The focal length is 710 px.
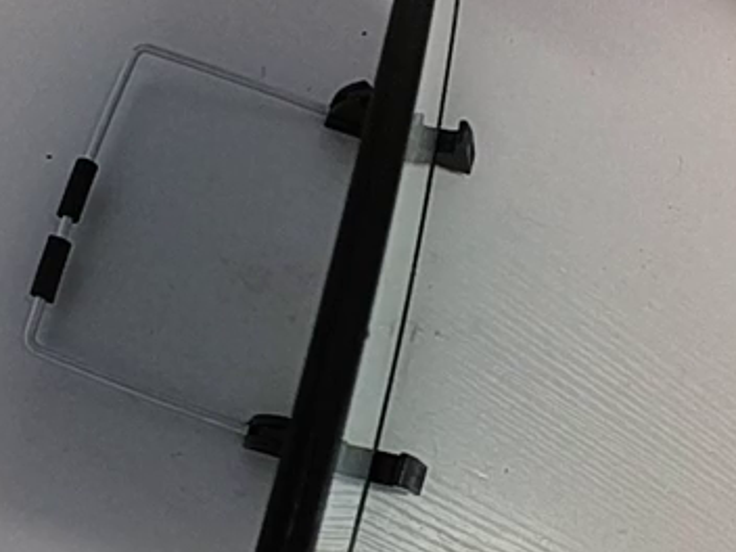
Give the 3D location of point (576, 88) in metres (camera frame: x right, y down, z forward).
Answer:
(0.122, -0.107, 0.394)

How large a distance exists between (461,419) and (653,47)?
0.285m

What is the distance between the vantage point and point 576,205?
1.198ft

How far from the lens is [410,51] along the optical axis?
8.8 centimetres

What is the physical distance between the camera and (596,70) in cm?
40.5

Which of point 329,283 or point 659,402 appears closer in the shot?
point 329,283

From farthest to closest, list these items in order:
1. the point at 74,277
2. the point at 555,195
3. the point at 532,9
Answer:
1. the point at 532,9
2. the point at 555,195
3. the point at 74,277

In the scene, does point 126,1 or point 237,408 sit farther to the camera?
point 126,1

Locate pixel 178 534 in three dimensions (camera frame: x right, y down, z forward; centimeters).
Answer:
(-7.3, 10.2, 26.1)

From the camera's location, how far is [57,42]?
31.9 centimetres

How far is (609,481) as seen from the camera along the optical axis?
0.318 m

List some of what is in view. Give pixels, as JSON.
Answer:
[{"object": "wire stand", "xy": [74, 231]}]

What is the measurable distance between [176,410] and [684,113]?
1.142 ft

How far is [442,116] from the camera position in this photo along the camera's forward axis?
36.0 centimetres

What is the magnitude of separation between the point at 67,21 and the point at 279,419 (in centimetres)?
22.5

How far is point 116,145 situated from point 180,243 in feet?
0.190

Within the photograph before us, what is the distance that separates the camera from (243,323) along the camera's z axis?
0.297 metres

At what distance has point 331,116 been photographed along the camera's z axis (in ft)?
1.117
